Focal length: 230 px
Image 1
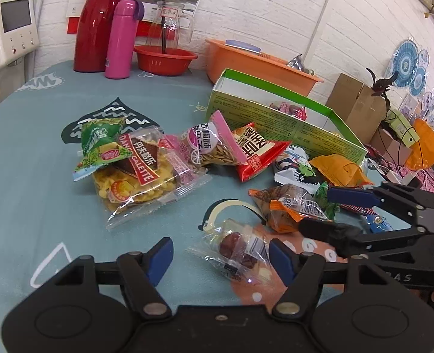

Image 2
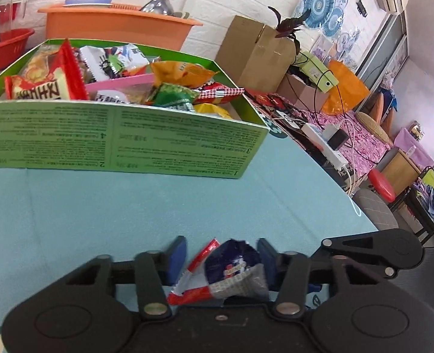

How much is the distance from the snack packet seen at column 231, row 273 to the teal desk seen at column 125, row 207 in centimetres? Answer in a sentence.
The straight-line distance between the snack packet seen at column 231, row 273 and the teal desk seen at column 125, row 207 is 10.3 cm.

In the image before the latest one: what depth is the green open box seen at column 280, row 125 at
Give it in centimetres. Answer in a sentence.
Measured from the camera, the green open box seen at column 280, row 125 is 31.6 cm away.

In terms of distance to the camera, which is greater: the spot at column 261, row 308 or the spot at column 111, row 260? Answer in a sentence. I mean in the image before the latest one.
Of the spot at column 261, row 308 and the spot at column 111, row 260, the more remote from the camera is the spot at column 111, row 260.

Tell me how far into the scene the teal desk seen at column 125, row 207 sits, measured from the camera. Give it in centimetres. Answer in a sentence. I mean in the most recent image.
The depth of the teal desk seen at column 125, row 207 is 16.7 cm.

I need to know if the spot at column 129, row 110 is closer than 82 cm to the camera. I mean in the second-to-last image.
yep

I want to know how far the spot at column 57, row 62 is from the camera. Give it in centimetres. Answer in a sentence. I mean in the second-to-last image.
The spot at column 57, row 62 is at a depth of 51.9 cm.

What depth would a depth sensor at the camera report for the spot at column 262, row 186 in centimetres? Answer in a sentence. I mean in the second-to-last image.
Measured from the camera, the spot at column 262, row 186 is 27.2 cm away.

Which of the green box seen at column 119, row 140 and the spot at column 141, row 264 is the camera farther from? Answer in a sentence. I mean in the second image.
When the green box seen at column 119, row 140 and the spot at column 141, row 264 are compared by camera distance, the farther is the green box seen at column 119, row 140.

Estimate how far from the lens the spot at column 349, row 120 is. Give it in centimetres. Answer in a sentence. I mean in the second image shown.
Relative to the camera, the spot at column 349, row 120 sits at a depth of 135.0 cm.

